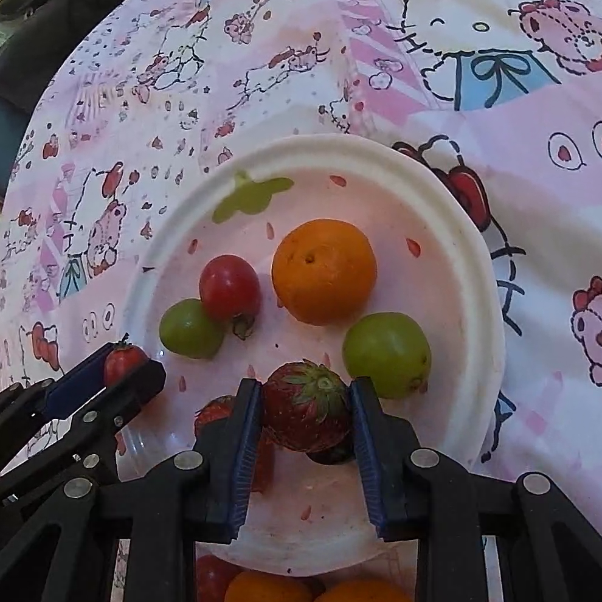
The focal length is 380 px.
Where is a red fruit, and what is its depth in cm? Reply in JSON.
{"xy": [305, 399], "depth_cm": 11.4}
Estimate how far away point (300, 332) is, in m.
0.172
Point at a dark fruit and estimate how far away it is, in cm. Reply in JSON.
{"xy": [325, 459], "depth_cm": 13.6}
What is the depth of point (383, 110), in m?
0.144
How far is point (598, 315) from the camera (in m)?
0.101
